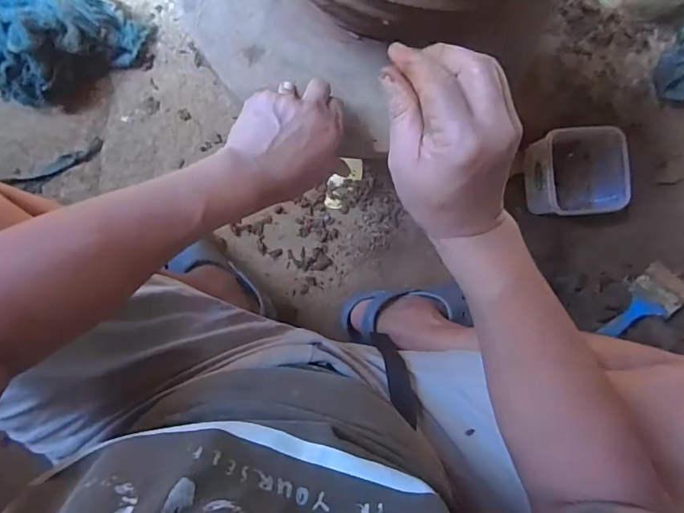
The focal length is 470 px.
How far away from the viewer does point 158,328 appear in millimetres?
450

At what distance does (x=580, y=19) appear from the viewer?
80.5cm

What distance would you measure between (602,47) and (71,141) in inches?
34.84

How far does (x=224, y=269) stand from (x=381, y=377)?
30.3 centimetres

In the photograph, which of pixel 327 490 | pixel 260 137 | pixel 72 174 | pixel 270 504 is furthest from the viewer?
pixel 72 174

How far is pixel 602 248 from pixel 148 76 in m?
0.797

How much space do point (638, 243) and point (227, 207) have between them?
74.3 cm

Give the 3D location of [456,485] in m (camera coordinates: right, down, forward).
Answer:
(0.107, 0.214, 0.446)

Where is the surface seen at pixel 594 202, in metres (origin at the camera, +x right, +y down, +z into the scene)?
(0.415, -0.088, 0.792)

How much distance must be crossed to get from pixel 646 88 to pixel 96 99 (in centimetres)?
90.9

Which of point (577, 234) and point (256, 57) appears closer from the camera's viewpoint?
point (256, 57)

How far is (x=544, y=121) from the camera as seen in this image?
2.584 ft

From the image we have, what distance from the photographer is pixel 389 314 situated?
0.687m

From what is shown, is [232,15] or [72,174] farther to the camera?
[72,174]

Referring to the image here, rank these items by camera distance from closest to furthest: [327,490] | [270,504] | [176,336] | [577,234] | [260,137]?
1. [270,504]
2. [327,490]
3. [260,137]
4. [176,336]
5. [577,234]

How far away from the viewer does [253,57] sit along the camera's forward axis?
0.488 meters

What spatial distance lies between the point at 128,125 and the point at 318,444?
599mm

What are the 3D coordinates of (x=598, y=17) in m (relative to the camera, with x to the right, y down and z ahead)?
(0.426, -0.399, 0.804)

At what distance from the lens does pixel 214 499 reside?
0.245 meters

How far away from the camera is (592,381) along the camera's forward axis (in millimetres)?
367

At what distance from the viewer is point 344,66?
495 millimetres

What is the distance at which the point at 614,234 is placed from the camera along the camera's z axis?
81.8cm
